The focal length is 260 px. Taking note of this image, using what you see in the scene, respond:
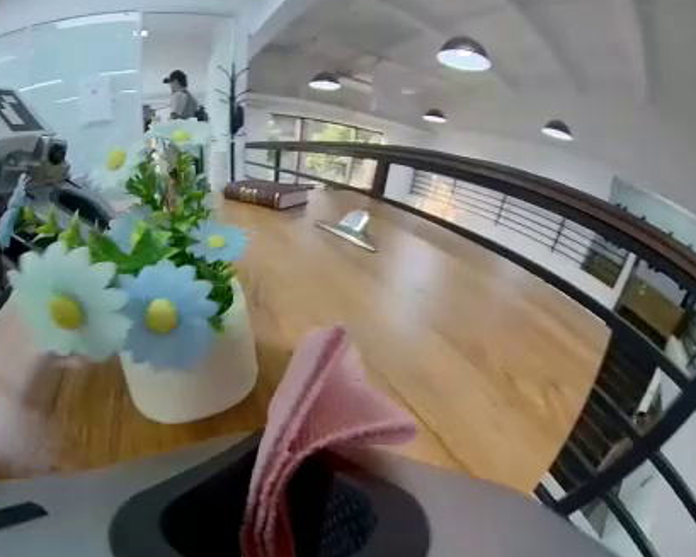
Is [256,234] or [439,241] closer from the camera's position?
[256,234]

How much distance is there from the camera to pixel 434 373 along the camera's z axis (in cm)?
24.6

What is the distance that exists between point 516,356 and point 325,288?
258mm

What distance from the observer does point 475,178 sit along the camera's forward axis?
2.685 ft

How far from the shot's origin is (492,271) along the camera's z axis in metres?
0.557

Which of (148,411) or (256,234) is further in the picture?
(256,234)

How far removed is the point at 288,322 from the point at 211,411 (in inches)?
5.12

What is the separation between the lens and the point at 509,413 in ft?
0.718

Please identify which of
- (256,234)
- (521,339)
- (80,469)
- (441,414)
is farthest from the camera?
(256,234)

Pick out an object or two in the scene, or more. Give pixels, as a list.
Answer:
- white pot [186, 368]
- black railing [656, 372]
- folded pink cloth [312, 419]

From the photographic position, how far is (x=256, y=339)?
234 millimetres

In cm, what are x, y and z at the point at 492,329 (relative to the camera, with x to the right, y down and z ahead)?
(19.9, 6.4, 34.2)

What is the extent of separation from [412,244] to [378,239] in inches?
3.20

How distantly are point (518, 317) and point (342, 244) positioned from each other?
32.9 cm

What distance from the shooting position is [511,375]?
0.876 ft

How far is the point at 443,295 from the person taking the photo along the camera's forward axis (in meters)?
0.397

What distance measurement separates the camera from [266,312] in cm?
27.6

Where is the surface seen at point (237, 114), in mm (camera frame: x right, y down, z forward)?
(-971, -1609, 2140)
